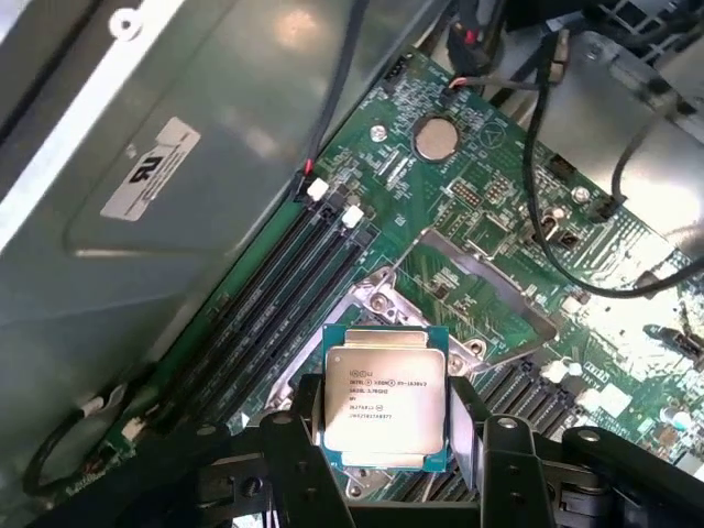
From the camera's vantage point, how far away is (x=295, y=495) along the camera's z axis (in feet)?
0.25

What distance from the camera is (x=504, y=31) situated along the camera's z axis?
225 millimetres

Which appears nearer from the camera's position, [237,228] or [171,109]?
[171,109]

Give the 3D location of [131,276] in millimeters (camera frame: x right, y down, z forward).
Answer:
(-73, 3, 142)

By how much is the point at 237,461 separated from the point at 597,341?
0.595ft

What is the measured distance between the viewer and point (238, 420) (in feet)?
0.73

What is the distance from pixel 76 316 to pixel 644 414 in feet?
0.80

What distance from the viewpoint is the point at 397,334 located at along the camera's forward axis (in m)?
0.15

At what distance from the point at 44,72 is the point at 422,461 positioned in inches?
5.46

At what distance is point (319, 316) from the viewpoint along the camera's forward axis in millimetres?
216

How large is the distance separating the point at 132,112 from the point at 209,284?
135mm

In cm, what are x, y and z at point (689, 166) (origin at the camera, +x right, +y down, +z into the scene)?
(16.8, -5.1, 21.3)

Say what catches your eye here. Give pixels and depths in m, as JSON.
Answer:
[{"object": "metal-framed socket", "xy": [387, 300], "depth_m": 0.207}, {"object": "cpu", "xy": [385, 392], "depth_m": 0.141}, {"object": "green motherboard", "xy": [484, 231], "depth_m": 0.210}, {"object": "case wall", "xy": [166, 198], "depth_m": 0.126}]

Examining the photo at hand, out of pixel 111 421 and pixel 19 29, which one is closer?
pixel 19 29

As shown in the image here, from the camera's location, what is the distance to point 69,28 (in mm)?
66

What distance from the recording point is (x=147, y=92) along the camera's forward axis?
8.9 cm

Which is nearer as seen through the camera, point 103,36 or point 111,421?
point 103,36

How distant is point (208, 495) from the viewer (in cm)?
9.4
